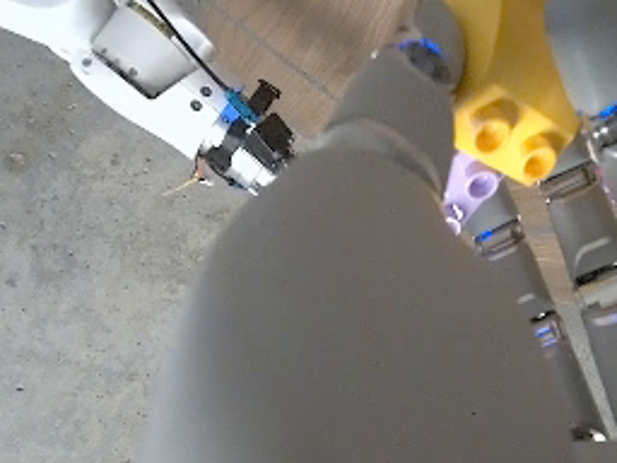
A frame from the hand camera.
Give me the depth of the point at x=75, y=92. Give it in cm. 88.5
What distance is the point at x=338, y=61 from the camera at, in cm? 62.8
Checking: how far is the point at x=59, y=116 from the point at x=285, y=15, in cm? 42.1
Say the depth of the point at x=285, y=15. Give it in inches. 24.1
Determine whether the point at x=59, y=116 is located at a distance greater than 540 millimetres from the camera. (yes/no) Yes.
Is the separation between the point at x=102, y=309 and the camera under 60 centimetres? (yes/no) No.
